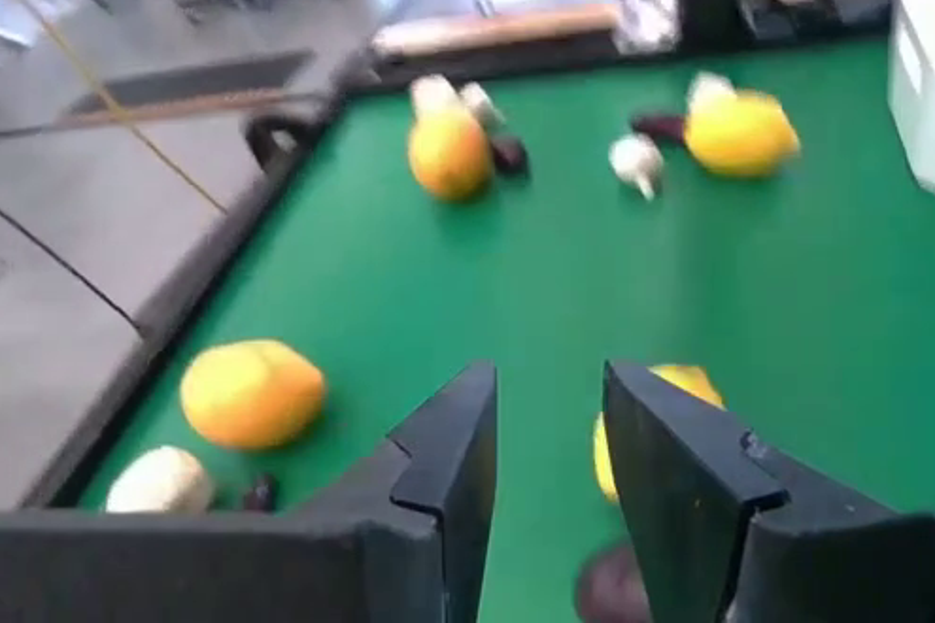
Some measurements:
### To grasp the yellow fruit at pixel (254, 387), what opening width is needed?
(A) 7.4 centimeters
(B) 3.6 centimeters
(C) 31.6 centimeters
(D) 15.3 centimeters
A

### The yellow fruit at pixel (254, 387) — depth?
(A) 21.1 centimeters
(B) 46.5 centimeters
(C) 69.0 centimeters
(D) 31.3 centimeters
D

